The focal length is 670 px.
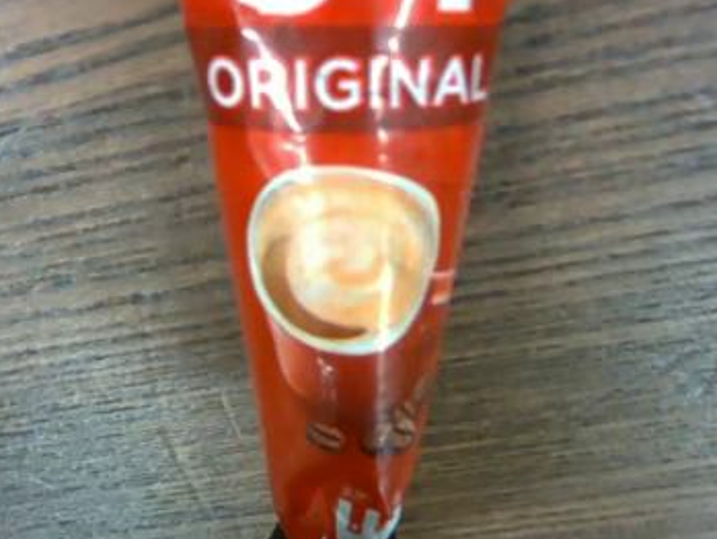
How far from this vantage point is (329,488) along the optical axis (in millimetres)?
68

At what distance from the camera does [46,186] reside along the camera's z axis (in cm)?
7.1

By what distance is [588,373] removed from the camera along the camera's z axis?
84mm

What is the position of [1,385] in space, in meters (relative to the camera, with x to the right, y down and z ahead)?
(-0.045, 0.015, 0.081)

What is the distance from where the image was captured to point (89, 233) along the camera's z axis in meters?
0.07

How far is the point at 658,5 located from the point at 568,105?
0.040 feet

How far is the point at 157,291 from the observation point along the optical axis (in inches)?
3.02

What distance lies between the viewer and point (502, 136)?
0.233 feet

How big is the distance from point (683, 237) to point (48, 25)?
0.233 ft

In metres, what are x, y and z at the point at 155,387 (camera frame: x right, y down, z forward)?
(-0.026, 0.015, 0.082)

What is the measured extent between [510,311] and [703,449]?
0.04 metres

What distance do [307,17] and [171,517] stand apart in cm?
7.1

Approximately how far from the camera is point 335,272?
0.06m

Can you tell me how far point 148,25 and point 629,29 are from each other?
4.7 cm

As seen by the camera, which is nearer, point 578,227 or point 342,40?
point 342,40

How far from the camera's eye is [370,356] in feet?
0.20

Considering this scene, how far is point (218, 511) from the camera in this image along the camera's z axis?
0.09m

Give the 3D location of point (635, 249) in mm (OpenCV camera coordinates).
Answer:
(32, -2, 77)

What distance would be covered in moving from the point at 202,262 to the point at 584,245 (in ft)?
0.14

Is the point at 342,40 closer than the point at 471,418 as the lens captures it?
Yes
